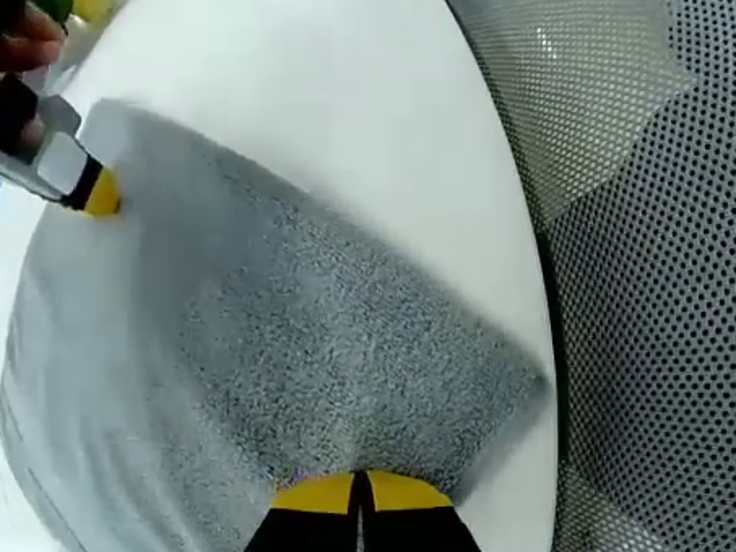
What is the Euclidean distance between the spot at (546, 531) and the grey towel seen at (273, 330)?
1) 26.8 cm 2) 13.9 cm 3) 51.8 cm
2

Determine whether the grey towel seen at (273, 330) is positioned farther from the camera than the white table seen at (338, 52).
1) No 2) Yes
1

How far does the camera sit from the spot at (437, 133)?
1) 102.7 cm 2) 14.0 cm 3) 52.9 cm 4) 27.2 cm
2

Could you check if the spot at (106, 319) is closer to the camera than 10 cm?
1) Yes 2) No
2

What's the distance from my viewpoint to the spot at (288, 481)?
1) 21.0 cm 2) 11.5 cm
2

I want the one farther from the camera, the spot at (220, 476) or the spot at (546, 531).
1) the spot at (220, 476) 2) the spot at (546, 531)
1

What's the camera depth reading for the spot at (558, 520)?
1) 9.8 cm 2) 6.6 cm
1

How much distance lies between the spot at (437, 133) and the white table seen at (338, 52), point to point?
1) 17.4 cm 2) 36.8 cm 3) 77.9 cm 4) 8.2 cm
4

